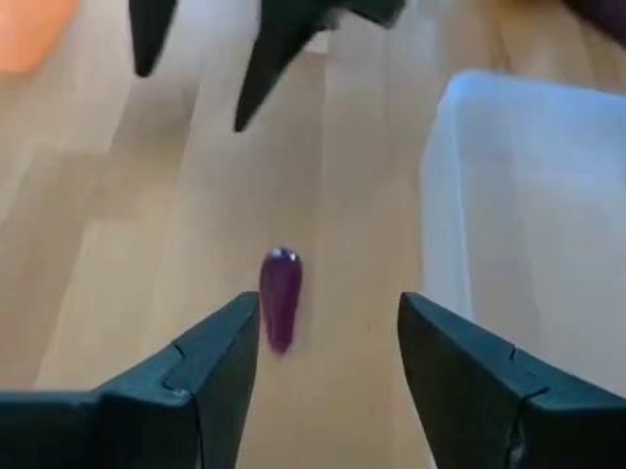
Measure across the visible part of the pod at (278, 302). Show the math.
Actual span ~ 5.7 cm
Edge pixels: (273, 350), (284, 248)
Span in pixels = sqrt((284 - 273)**2 + (350 - 248)**2) = 103 px
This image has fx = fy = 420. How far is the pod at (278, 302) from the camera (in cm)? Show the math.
Distance from the camera = focal length * actual span / span in pixels = 420 * 5.7 / 103 = 23.2 cm
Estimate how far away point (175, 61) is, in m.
0.32
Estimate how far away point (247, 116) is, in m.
0.23
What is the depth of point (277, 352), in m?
0.23
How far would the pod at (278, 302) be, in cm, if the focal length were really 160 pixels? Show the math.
Distance from the camera = focal length * actual span / span in pixels = 160 * 5.7 / 103 = 8.9 cm
